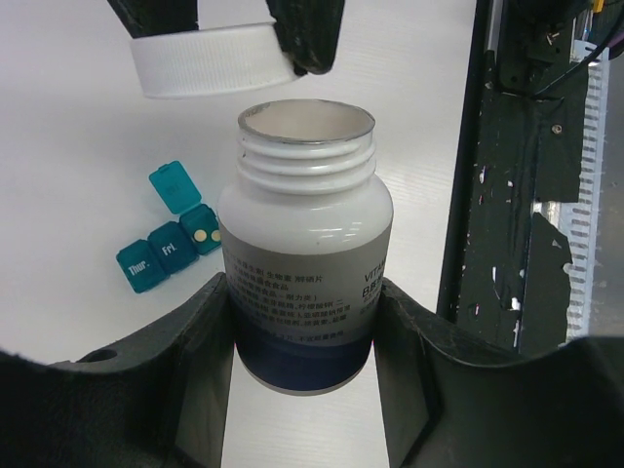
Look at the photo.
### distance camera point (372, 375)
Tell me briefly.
Close to 33.5 centimetres.

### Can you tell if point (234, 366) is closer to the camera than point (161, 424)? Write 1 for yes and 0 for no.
0

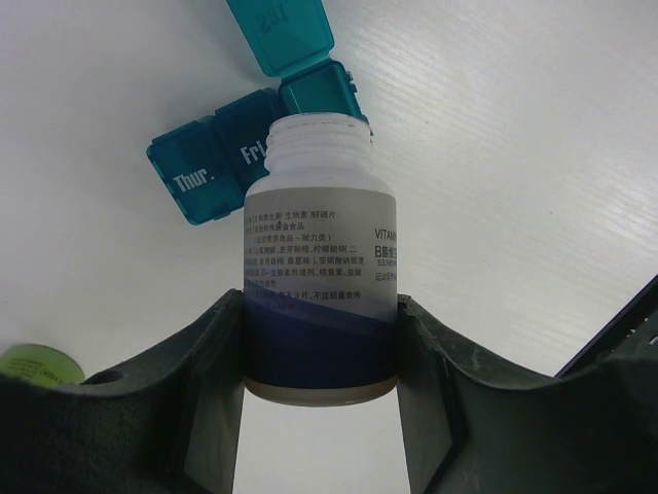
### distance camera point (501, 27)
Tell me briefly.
Close to 16.5 centimetres.

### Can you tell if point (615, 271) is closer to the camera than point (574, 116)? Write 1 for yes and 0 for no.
0

